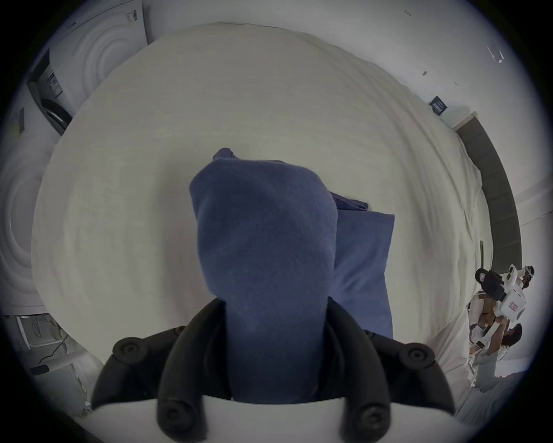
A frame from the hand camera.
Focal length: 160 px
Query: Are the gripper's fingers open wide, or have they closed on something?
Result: Closed on something
Query: how far away is the spot @ column 262, row 255 from the camera in this shot
A rough figure will do.
Result: Approximately 3 inches.
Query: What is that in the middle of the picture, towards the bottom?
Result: A piece of blue fabric
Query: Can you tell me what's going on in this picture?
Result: A fisheye view shows a black gripper holding a piece of blue cloth over a pale, cloth-covered surface, with white objects and assorted clutter around the edges.
